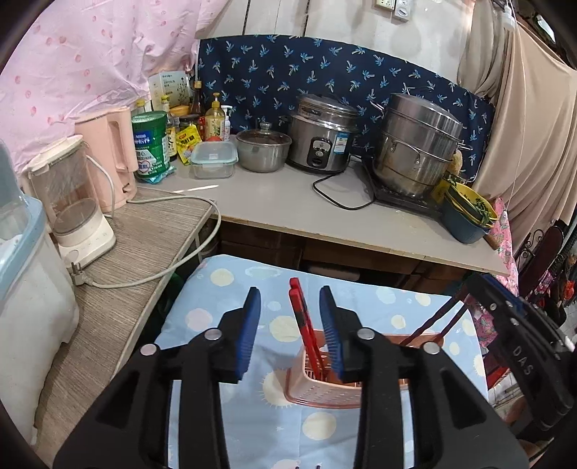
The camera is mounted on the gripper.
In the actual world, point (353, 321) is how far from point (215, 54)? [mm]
1119
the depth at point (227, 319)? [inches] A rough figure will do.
4
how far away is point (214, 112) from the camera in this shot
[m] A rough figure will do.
0.74
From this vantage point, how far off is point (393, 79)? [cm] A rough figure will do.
70
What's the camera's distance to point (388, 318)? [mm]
397
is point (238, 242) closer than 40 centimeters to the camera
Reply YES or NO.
NO
